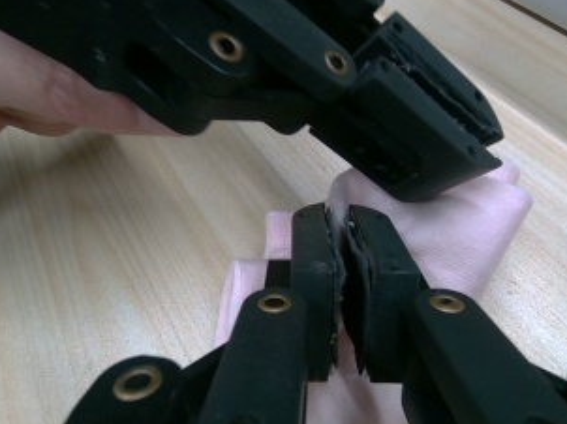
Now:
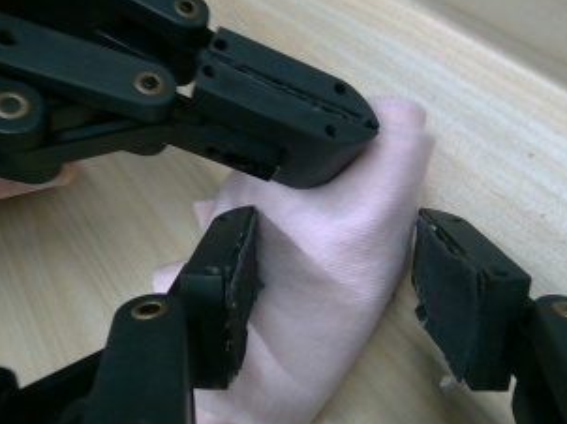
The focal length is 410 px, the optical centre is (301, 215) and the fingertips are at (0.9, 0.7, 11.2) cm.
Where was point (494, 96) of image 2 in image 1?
[541, 164]
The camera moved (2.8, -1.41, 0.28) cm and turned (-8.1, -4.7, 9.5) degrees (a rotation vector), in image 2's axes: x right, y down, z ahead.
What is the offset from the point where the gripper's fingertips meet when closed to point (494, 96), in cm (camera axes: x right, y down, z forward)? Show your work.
Match in image 1: (541, 164)
Lens distortion: small
With the camera's turn undone = (541, 164) rotated by (8.1, 4.7, -9.5) degrees = (580, 53)
Disparity in x = 580 - 494 = 86 px
Pixels from centre = 580 - 301 = 279 px
Depth = (focal length · move right - pixels from centre · move ahead) / disparity = (410 · 2.8 - 279 · 0.28) / 86 = (1148 - 78.12) / 86 = 1069.88 / 86 = 12.4 cm
Right of the camera = (x - centre x) · depth / focal length = (494 - 301) · 12.4 / 410 = 5.8 cm
Down from the camera = (y - centre y) · depth / focal length = (96 - 215) · 12.4 / 410 = -3.6 cm
Offset = (right, down, depth) - fingertips = (5.8, -3.6, 12.4) - (0.9, 0.7, 11.2) = (4.9, -4.3, 1.2) cm
Between the fingers? no
